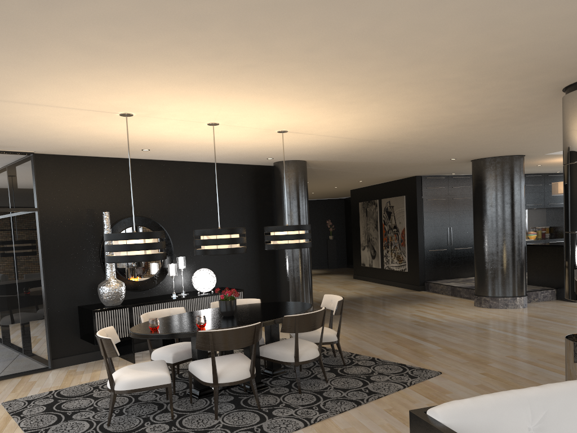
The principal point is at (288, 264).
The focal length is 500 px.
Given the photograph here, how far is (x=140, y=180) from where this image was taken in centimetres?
705

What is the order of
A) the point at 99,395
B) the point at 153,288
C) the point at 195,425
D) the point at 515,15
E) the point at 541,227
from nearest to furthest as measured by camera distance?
the point at 515,15 → the point at 195,425 → the point at 99,395 → the point at 153,288 → the point at 541,227

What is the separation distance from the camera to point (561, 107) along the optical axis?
511cm

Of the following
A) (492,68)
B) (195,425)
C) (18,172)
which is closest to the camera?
(492,68)

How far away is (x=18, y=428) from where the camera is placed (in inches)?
174

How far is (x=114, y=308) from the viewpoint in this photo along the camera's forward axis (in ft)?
20.5

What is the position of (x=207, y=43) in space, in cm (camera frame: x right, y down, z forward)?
(-47, -128, 290)

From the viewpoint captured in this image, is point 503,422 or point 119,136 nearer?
point 503,422

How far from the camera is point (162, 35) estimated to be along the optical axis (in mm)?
2741

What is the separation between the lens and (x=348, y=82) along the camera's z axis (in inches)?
150

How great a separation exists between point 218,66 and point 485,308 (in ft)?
24.5

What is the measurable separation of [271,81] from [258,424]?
108 inches

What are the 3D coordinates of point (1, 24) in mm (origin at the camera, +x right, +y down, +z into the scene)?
(-1443, -1206, 2505)

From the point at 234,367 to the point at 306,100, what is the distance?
244 cm

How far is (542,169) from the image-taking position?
11.9 meters

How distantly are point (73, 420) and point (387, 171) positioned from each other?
7980mm

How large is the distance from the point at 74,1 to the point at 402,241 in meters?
10.8

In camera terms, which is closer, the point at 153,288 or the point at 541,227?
the point at 153,288

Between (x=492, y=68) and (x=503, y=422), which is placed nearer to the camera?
(x=503, y=422)

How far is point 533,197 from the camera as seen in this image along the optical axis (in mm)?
12680

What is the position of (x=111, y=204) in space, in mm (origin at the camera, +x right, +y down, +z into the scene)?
(-2418, -811, 6808)

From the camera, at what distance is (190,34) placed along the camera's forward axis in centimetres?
275

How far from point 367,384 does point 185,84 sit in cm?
331
